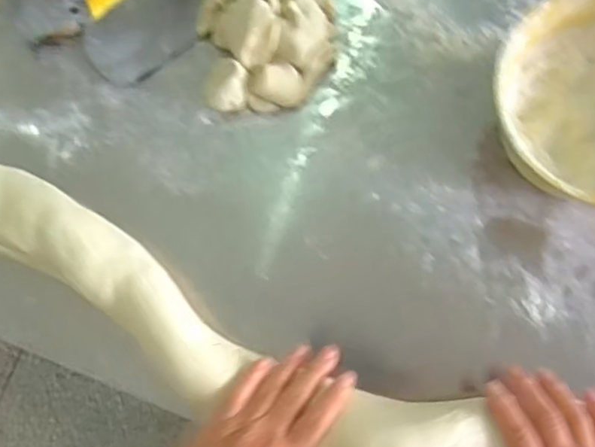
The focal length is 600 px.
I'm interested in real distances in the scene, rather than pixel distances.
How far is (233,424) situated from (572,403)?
283 millimetres

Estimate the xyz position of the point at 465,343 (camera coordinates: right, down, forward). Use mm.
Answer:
(160, 114, 564)

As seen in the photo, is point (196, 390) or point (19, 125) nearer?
point (196, 390)

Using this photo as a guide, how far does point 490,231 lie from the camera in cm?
58.0

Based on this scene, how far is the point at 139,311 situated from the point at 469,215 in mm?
323

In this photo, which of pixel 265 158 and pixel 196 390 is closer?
pixel 196 390

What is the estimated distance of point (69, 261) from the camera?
0.531 metres

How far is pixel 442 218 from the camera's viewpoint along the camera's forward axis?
58.5 centimetres

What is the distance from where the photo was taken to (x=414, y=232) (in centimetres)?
58.6

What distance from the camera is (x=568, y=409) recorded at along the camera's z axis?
488mm

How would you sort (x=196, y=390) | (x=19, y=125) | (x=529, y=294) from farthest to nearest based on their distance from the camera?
1. (x=19, y=125)
2. (x=529, y=294)
3. (x=196, y=390)

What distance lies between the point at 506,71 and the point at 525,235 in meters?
0.161

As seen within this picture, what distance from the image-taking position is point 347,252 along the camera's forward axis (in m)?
0.585

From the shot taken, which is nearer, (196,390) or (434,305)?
(196,390)

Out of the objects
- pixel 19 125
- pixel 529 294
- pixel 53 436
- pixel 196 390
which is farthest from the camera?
pixel 53 436

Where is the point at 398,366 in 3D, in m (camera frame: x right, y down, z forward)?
(0.096, 0.137, 0.567)

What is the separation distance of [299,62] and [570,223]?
0.311 m

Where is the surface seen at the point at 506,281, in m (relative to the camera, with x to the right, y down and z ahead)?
(0.202, 0.055, 0.568)

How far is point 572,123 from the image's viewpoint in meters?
0.573

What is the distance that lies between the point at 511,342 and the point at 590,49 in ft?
0.976

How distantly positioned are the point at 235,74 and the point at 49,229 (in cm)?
22.5

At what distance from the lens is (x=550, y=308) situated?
0.559 metres

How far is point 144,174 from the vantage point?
0.605 m
